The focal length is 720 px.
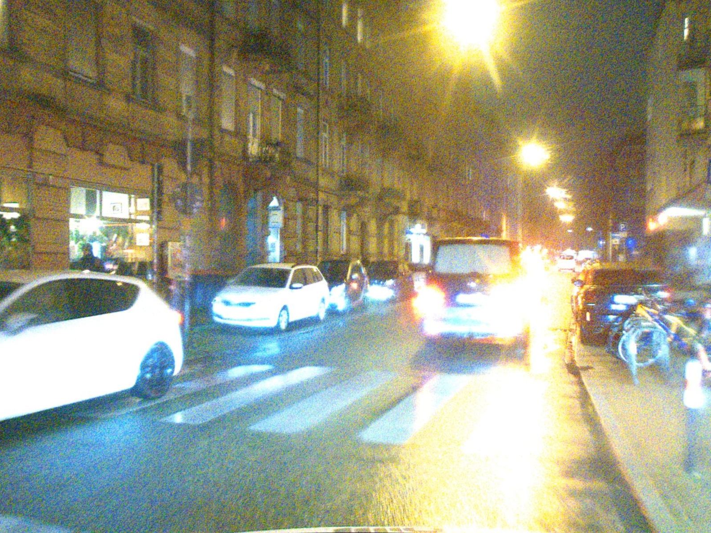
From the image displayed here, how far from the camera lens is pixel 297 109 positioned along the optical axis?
28988mm

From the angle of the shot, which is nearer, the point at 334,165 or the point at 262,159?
the point at 262,159

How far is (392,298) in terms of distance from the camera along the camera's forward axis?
85.8 ft

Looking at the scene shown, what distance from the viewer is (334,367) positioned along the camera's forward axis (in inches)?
400

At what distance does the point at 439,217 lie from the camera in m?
53.4

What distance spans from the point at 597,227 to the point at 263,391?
111 feet

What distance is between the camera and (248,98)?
80.1 ft

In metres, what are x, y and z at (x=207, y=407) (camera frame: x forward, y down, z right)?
(7.28, 1.37, -1.50)

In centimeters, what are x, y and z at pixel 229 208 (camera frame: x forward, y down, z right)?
(2450, -188, -429)

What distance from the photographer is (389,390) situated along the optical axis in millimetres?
8377

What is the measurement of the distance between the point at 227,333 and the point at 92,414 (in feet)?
27.6

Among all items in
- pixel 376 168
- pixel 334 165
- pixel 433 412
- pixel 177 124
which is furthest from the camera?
pixel 376 168

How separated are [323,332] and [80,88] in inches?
306

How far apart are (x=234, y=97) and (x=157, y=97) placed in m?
4.71

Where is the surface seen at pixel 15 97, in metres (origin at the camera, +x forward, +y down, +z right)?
(14.31, -3.23, -6.81)

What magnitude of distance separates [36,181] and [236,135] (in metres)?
9.31

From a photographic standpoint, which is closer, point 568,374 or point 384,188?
point 568,374

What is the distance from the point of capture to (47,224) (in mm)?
15290

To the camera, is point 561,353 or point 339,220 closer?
point 561,353

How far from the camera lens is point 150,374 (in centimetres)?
775

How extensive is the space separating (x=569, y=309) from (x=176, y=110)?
12.2m

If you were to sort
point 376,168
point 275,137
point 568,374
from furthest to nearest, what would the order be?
1. point 376,168
2. point 275,137
3. point 568,374

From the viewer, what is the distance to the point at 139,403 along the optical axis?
7.60 meters
